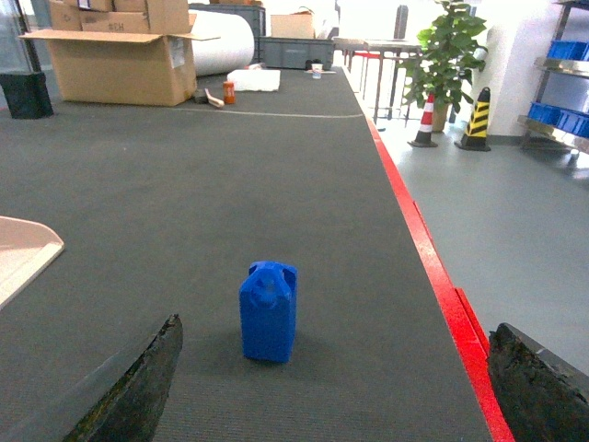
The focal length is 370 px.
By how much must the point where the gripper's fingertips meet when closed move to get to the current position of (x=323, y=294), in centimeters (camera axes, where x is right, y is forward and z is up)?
(1.8, 35.0, -5.9)

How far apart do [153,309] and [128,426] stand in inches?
14.62

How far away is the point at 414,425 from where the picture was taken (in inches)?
11.73

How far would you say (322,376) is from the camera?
34.0 cm

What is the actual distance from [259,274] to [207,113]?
1165 millimetres

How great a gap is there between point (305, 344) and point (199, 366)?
10.5 cm

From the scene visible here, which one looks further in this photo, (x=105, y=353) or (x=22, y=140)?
(x=22, y=140)

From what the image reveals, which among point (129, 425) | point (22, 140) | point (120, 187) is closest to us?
point (129, 425)

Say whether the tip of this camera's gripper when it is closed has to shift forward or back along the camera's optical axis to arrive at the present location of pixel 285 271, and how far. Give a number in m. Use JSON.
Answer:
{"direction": "forward", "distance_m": 0.236}

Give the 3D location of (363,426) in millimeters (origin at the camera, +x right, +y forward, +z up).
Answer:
(50, 297, -162)

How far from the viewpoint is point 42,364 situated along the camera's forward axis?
0.346 metres

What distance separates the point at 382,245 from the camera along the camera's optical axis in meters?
0.566

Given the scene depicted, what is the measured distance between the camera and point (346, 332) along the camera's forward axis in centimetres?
39.2

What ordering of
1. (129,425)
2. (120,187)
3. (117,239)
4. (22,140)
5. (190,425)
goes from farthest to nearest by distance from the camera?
(22,140) > (120,187) > (117,239) > (190,425) > (129,425)

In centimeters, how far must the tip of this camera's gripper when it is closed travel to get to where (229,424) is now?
24.8

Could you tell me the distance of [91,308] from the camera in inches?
16.42

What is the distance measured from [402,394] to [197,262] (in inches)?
12.31

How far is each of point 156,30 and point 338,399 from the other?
1.428m

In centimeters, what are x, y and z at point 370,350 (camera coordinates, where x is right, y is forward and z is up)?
(6.9, 37.0, -12.4)

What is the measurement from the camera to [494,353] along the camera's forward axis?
11.7cm

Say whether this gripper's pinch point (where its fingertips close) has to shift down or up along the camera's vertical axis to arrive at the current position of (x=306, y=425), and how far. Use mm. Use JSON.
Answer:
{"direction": "down", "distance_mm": 138}

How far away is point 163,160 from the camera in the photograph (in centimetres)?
89.1

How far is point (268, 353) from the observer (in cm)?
33.7

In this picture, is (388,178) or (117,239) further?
(388,178)

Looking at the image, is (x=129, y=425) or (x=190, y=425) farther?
(x=190, y=425)

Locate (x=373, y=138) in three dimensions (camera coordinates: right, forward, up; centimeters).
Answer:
(21.5, 110.9, 26.8)

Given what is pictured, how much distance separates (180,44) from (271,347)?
57.43 inches
